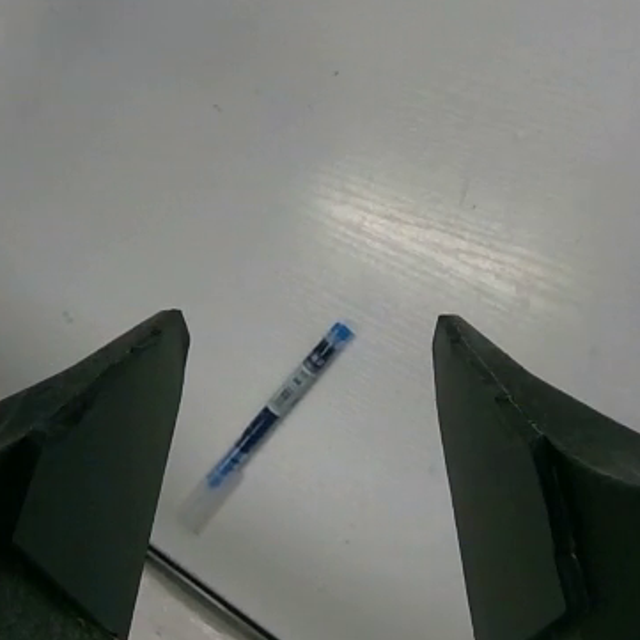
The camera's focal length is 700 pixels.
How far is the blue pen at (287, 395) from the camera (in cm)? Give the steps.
True size: about 14.0 cm
Endpoints: (187, 523), (343, 325)
Apparent size = sqrt((343 - 187)^2 + (523 - 325)^2) = 252 px
Distance from the camera = focal length * true size / apparent size = 700 * 14.0 / 252 = 38.9 cm
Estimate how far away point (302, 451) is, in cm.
35.6
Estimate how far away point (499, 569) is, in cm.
8.9
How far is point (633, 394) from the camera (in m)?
0.301
